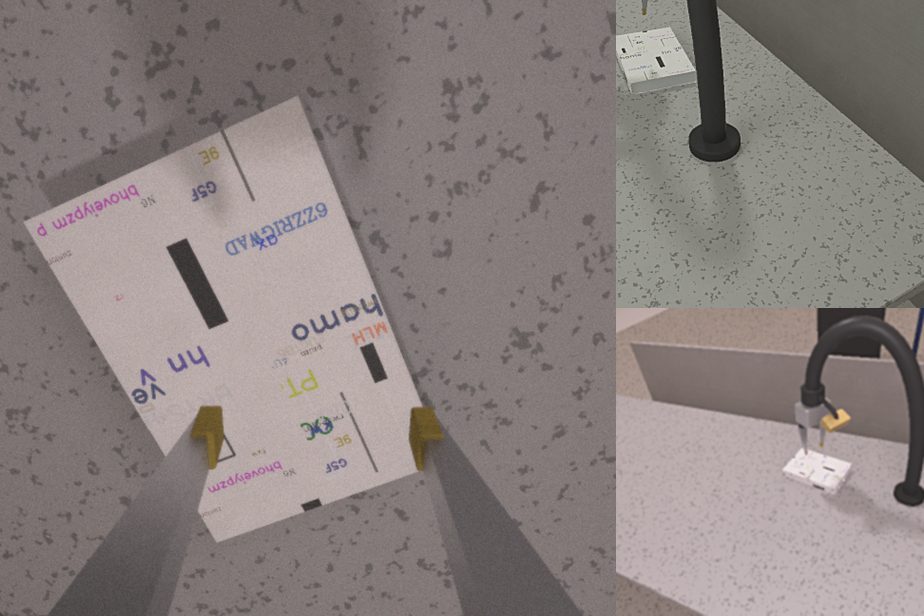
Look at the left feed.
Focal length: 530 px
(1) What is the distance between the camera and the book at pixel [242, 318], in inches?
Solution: Around 9.8 inches.
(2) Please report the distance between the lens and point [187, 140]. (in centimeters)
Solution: Around 25.0 centimeters.
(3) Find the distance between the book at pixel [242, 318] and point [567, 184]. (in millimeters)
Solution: Around 168 millimeters.
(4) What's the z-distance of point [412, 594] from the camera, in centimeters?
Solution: Around 34.2 centimeters.
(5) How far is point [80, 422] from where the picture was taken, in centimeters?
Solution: Around 29.9 centimeters.
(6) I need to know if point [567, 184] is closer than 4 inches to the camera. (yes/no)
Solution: No.
